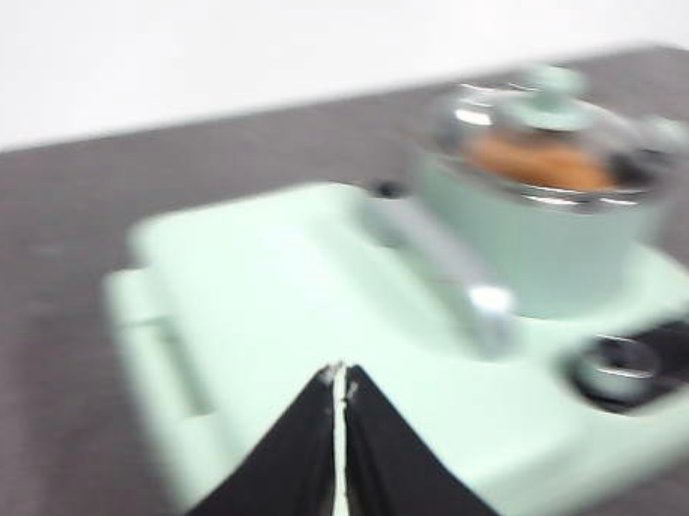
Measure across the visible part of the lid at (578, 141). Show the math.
Physical size ≈ 14.9 cm
Opposite edges: (447, 98), (669, 172)
Size in the image = √((669 − 447)² + (172 − 98)²) = 234 px
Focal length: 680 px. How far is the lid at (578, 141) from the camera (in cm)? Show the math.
Depth = focal length × physical size ÷ size in the image = 680 × 14.9 ÷ 234 = 43.3 cm
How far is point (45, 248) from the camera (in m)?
0.558
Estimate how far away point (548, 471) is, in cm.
31.7
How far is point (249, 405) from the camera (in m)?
0.318
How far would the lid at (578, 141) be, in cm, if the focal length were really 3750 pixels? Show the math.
Depth = focal length × physical size ÷ size in the image = 3750 × 14.9 ÷ 234 = 238.8 cm
